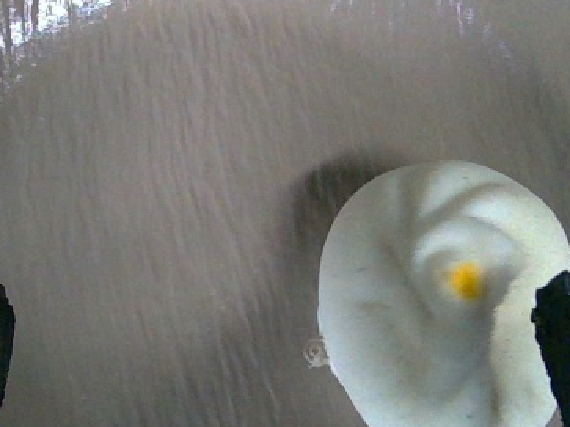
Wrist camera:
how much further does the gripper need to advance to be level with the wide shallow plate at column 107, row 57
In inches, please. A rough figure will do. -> 3 inches
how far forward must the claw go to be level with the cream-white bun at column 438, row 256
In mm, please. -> 16 millimeters
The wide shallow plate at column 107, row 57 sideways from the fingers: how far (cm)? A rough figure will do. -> left 3 centimeters
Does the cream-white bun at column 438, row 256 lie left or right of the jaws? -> right
